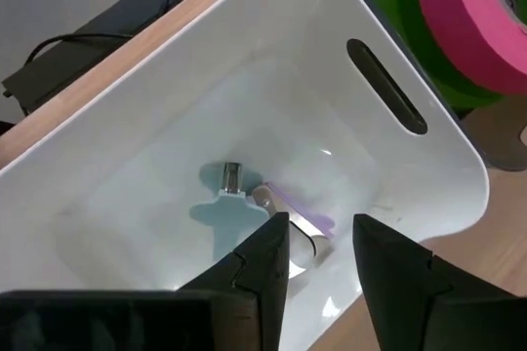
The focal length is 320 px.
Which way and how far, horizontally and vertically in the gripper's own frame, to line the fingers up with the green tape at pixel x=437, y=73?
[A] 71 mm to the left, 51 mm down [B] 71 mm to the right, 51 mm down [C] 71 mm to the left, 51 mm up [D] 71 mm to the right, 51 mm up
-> [D]
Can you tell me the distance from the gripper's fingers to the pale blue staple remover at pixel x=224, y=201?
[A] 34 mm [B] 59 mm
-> [B]
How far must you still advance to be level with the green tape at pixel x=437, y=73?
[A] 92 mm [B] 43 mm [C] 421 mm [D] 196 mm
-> [A]
